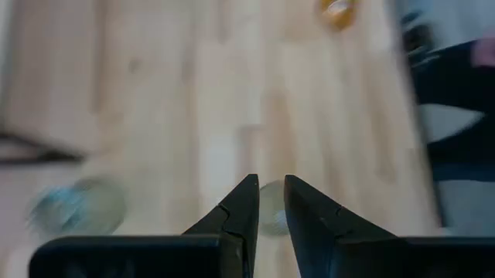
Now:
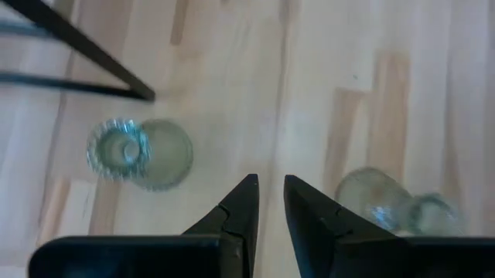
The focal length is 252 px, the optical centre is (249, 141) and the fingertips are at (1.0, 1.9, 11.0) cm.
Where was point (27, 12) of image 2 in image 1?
out of view
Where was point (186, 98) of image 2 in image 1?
[112, 155]
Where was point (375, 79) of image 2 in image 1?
[266, 115]
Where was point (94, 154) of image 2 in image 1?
[35, 221]
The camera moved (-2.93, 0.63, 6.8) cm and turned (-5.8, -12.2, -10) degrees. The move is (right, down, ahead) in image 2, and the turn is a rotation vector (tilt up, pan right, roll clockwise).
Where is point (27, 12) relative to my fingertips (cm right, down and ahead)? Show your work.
Match in image 1: out of view, so can't triangulate
Estimated depth ≈ 9.9 cm
Right of the camera = (x − centre x) × depth / focal length = (27 − 249) × 9.9 / 252 = -8.7 cm
Down from the camera = (y − centre y) × depth / focal length = (12 − 141) × 9.9 / 252 = -5.1 cm
From the fingertips = (right, down, depth) − fingertips = (-8.7, -5.1, 9.9) − (1.0, 1.9, 11.0) = (-9.7, -7.0, -1.1) cm
Between the fingers? no
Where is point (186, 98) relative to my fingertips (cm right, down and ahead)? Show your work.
Match in image 1: (112, 155)
Lens distortion: small
With the camera's turn undone = (112, 155) rotated by (5.8, 12.2, 10) degrees = (176, 112)
Shift in y = 112 − 98 = 14 px
Pixels from centre = 112 − 141 = -29 px
Depth = (focal length × move down − pixels from centre × move ahead) / shift = (252 × 0.63 − (-29) × 6.8) / 14 = (158.76 − (-197.2)) / 14 = 355.96 / 14 = 25.4 cm
Right of the camera ≈ -6.5 cm
Down from the camera ≈ -4.4 cm
From the fingertips = (right, down, depth) − fingertips = (-6.5, -4.4, 25.4) − (1.0, 1.9, 11.0) = (-7.5, -6.3, 14.4) cm
Between the fingers? no
